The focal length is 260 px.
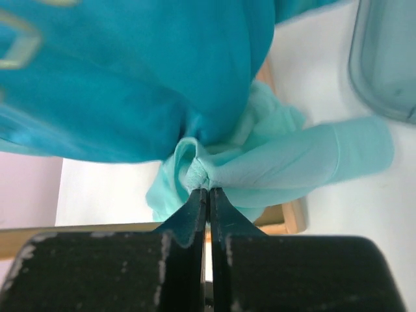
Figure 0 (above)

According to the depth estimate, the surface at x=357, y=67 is 32.6 cm from the camera.
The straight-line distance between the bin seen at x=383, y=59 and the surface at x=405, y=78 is 4.2 cm.
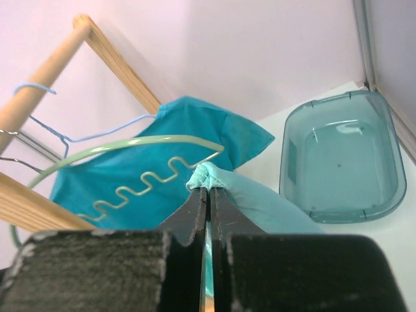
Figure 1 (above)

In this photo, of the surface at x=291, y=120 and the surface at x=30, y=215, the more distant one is the surface at x=291, y=120.
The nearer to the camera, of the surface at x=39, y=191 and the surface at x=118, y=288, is the surface at x=118, y=288.
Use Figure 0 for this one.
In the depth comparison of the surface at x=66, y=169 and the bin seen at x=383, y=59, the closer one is the bin seen at x=383, y=59.
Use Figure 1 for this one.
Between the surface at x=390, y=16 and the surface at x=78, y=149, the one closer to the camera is the surface at x=390, y=16.
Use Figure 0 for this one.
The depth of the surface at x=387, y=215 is 34.9 cm.
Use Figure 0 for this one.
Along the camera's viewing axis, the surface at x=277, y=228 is 37.5 cm out.
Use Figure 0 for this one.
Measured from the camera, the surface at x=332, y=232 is 38.1 cm away.
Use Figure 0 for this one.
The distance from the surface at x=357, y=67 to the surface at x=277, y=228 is 24.4 cm.
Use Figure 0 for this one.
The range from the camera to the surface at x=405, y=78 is 35.1 cm.
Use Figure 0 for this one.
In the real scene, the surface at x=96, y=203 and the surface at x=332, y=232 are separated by 57.7 cm, point to point.
